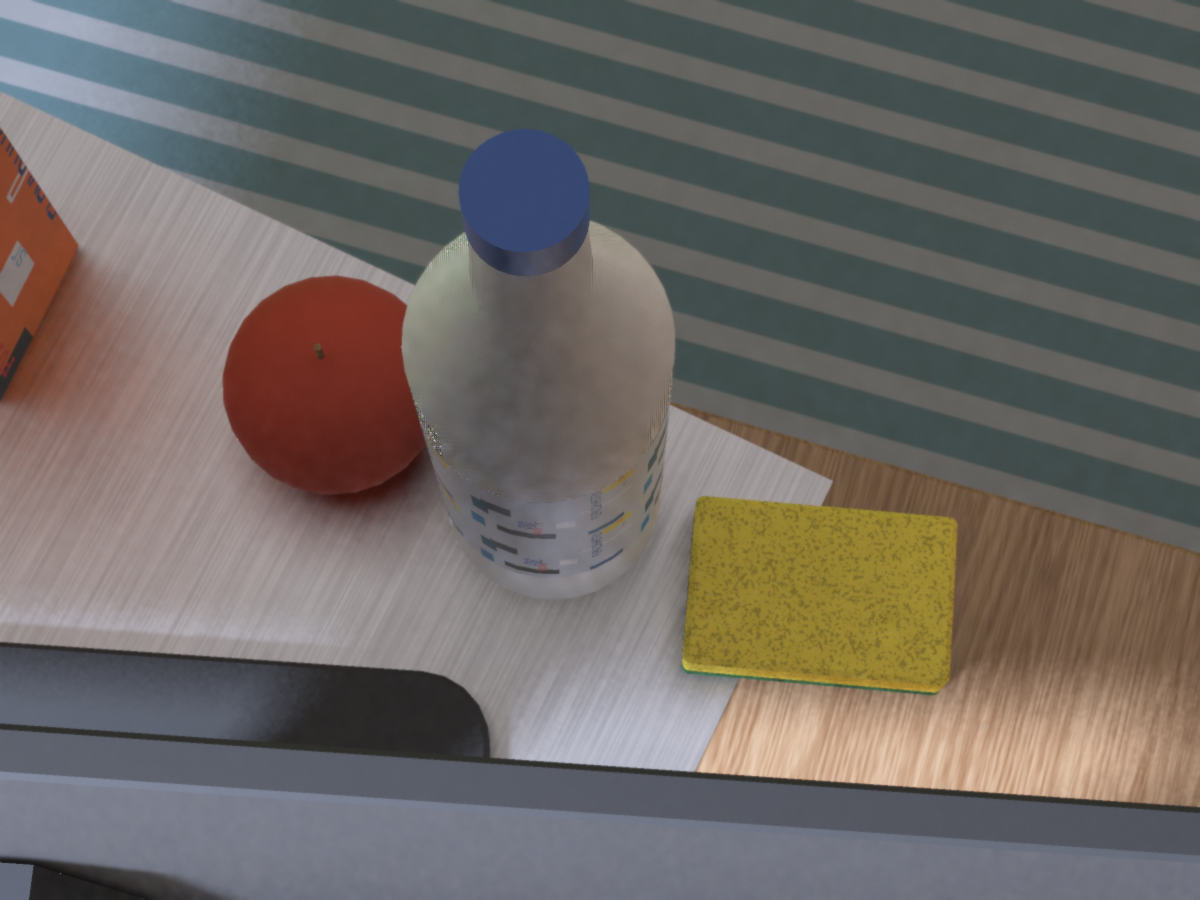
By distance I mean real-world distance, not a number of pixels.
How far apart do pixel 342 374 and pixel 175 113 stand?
3.708 feet

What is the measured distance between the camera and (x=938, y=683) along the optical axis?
0.773m

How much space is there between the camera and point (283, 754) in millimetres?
329

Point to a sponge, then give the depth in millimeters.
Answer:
[820,595], 779 millimeters

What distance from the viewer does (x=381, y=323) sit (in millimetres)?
764

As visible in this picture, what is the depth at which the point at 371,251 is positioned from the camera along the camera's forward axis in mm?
1798

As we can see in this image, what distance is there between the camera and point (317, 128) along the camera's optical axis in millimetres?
1824

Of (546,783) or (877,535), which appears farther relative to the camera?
(877,535)

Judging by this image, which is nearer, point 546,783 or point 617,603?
point 546,783

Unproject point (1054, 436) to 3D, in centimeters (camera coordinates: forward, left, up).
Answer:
(175.8, -35.0, 1.0)

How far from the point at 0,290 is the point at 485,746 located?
228mm

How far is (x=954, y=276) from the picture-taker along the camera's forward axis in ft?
5.877

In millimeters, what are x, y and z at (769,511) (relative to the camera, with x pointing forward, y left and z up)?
(787, -58, -21)

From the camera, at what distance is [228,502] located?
81.4 cm

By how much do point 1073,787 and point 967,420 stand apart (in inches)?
39.01

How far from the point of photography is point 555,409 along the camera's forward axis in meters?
0.603

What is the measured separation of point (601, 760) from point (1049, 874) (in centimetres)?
43.7

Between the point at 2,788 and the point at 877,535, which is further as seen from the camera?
the point at 877,535
